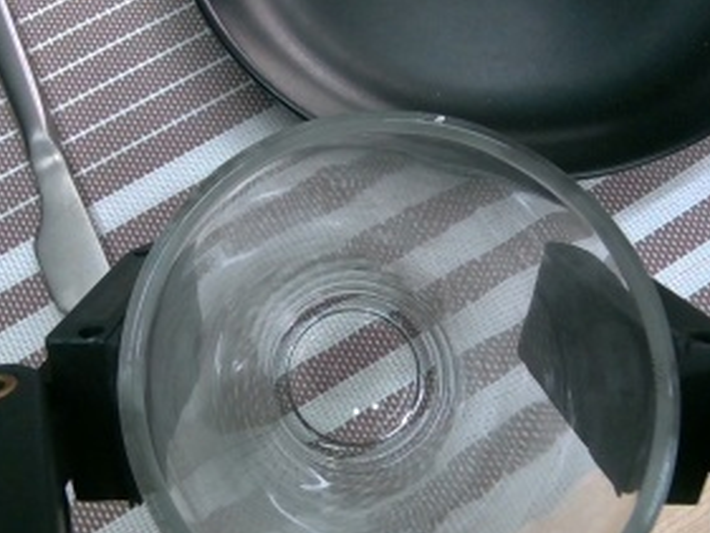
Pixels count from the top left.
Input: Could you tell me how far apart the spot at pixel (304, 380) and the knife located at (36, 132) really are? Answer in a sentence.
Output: They're about 0.119 m apart.
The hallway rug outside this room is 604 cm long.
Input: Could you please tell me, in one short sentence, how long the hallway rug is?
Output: The hallway rug is 604 cm long.
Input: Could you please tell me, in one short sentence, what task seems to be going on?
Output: A gripper seems to be picking up or placing a clear glass container at a table setting.
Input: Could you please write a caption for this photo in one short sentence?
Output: A black gripper holds a round clear glass container beside a dark dish and a metal knife.
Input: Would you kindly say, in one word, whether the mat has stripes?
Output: Yes
